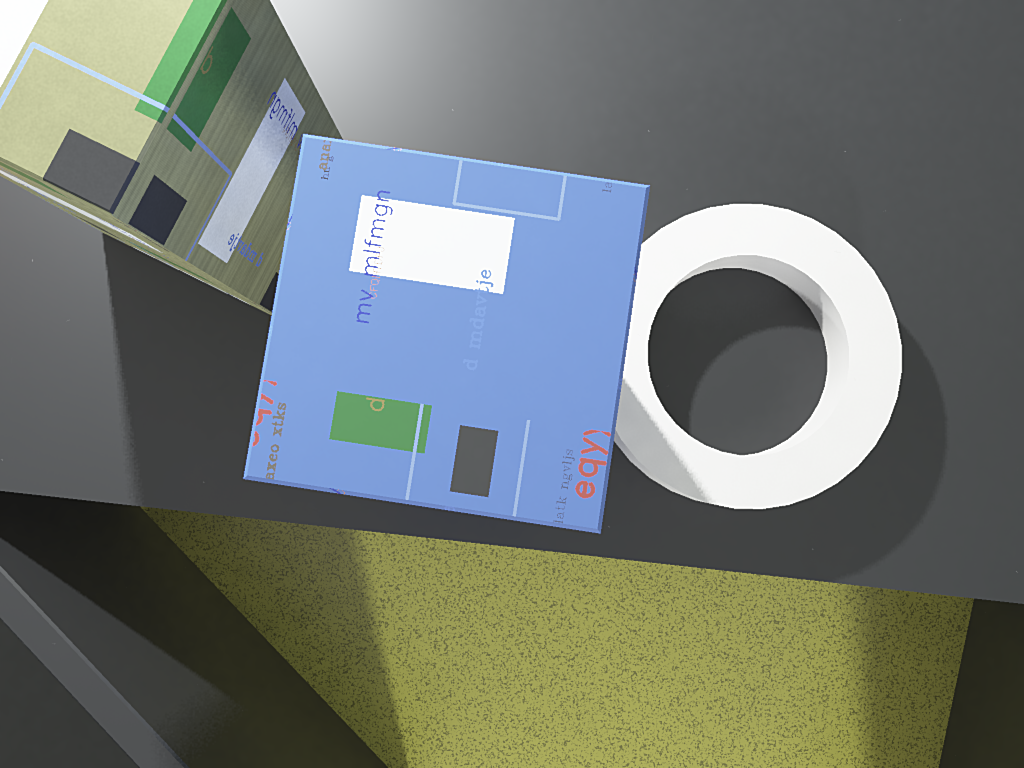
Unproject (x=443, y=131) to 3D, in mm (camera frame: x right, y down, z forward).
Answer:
(-28, -103, 380)

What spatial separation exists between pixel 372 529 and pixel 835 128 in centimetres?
24.8

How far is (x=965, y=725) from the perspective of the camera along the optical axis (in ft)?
1.681

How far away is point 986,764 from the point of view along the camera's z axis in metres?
0.484

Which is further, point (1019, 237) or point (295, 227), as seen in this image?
point (1019, 237)

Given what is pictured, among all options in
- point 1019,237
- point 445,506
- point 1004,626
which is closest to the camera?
point 445,506

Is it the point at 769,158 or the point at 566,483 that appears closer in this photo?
the point at 566,483

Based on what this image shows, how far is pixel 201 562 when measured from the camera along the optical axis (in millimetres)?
541

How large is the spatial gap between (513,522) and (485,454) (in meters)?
0.198

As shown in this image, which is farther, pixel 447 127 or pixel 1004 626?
pixel 1004 626

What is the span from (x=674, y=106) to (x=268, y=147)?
0.598ft

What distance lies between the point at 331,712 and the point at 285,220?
1.060 feet

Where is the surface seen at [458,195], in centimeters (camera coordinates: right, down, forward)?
(-1.0, -3.6, 17.8)

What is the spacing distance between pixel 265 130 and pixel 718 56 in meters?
0.206

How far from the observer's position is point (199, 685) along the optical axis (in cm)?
42.2

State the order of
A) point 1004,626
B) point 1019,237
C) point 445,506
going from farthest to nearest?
point 1004,626, point 1019,237, point 445,506

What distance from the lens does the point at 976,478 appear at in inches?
14.52

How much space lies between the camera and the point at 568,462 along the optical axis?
174 mm

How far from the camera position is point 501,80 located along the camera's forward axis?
0.382m

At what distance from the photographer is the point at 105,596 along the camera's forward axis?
41.7 centimetres

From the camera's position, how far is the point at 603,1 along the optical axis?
1.261 ft

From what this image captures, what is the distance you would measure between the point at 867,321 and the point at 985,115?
11.0 centimetres

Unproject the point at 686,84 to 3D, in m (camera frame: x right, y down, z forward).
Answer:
(0.072, -0.123, 0.381)
